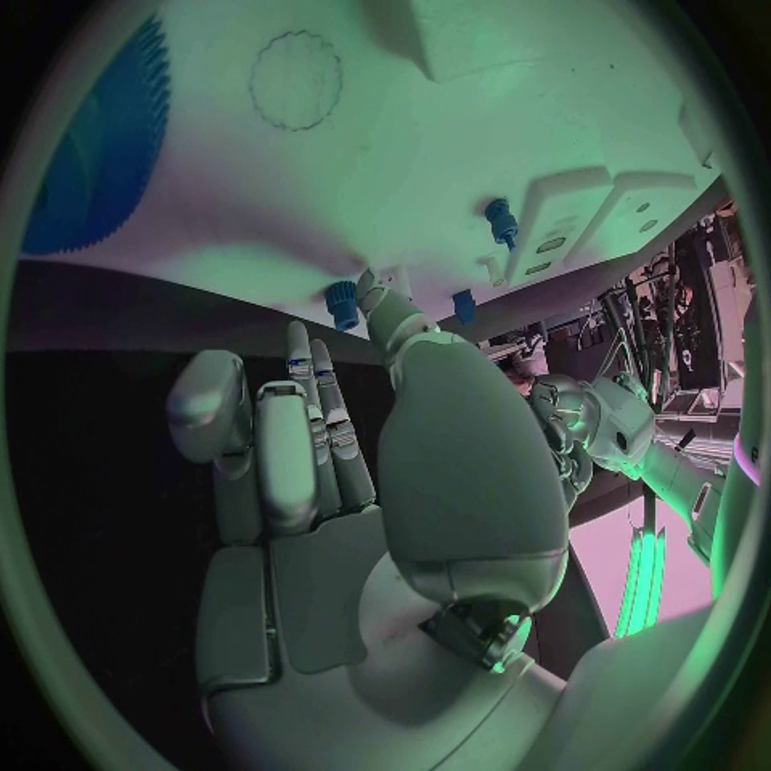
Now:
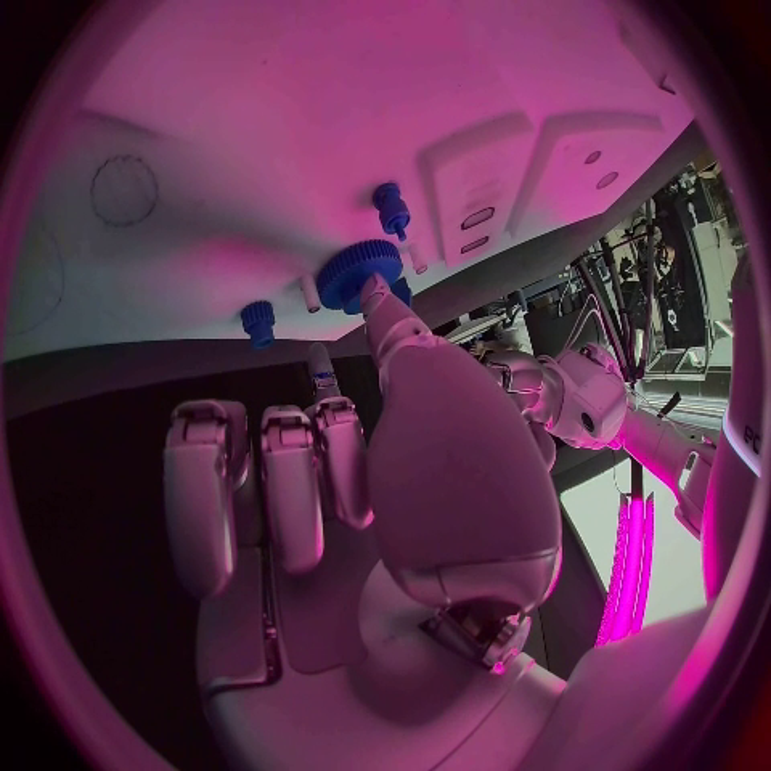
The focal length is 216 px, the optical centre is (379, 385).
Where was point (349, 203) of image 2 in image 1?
[467, 208]
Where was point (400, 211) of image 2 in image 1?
[512, 225]
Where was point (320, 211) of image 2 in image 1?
[446, 206]
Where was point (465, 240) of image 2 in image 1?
[533, 262]
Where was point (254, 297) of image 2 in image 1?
[345, 277]
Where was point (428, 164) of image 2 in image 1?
[536, 192]
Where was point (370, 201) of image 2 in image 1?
[483, 211]
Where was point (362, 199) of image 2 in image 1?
[478, 208]
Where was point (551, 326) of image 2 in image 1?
[572, 359]
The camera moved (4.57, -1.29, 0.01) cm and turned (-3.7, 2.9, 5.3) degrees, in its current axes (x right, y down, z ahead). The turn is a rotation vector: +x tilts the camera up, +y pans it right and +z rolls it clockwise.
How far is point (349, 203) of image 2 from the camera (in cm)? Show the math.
Same point in image 1: (467, 208)
Lens distortion: too large to triangulate
Depth ≈ 8.3 cm
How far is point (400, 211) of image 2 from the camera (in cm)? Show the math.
Same point in image 1: (512, 225)
Lens distortion: too large to triangulate
Depth ≈ 8.1 cm
